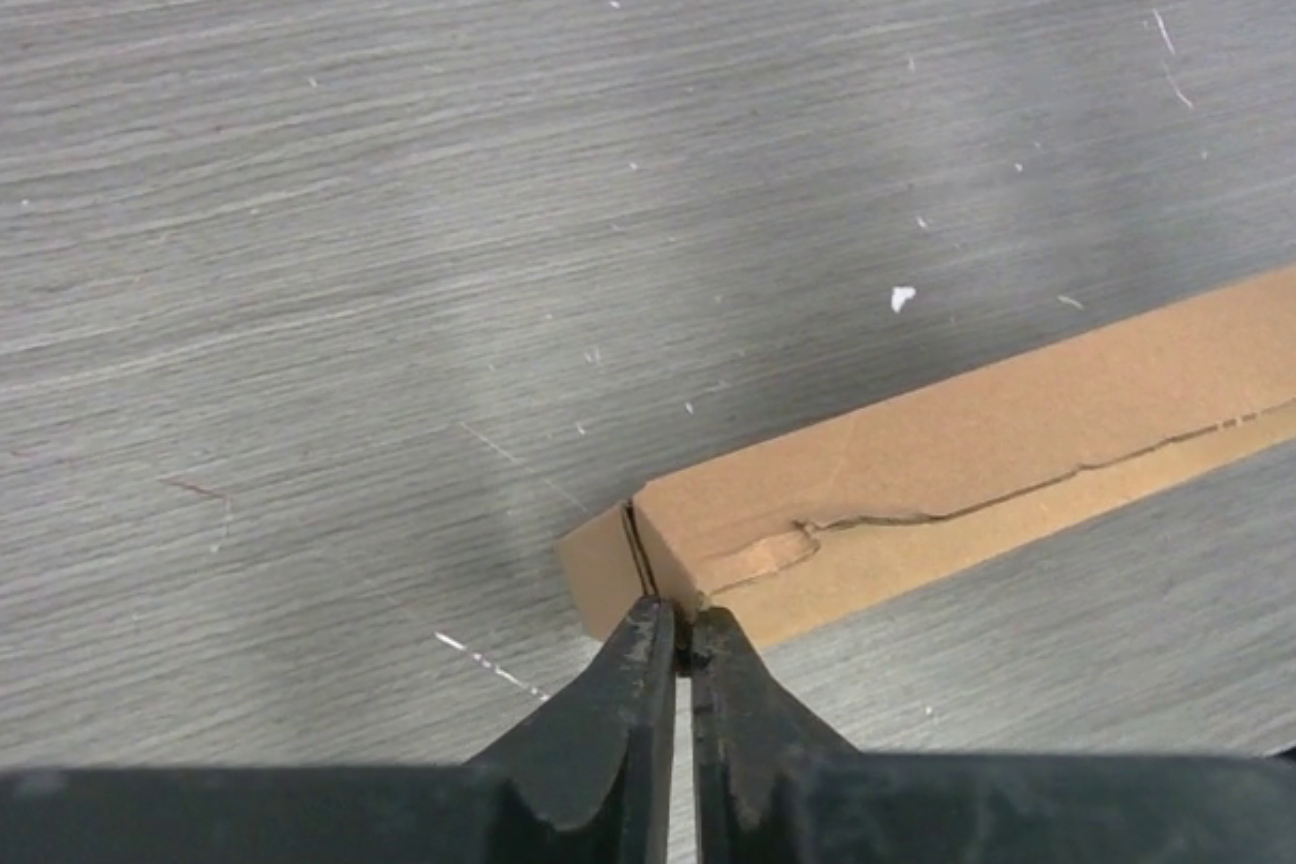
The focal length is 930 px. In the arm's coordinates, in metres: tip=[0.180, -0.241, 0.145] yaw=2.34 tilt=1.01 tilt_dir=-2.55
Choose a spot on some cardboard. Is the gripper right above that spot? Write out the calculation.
Cardboard: pixel (790, 531)
Spot straight below the gripper: (569, 623)
Error right in the image ≈ 0.018 m
Error up in the image ≈ 0.016 m
Image right, in the arm's axes = (cos(yaw), sin(yaw)) = (cos(2.34), sin(2.34)) = (-0.696, 0.718)
Image up, in the arm's axes = (-sin(yaw), cos(yaw)) = (-0.718, -0.696)
Move = error right × image right + error up × image up = 0.018 × (-0.696, 0.718) + 0.016 × (-0.718, -0.696) = (-0.024, 0.002) m
Target = tip + move = (0.180, -0.241) + (-0.024, 0.002) = (0.156, -0.239) m
Distance to move = √((-0.024)² + 0.002²) = 0.024 m
Lined up (within 0.02 m)? 0.024 ≥ 0.02, so no
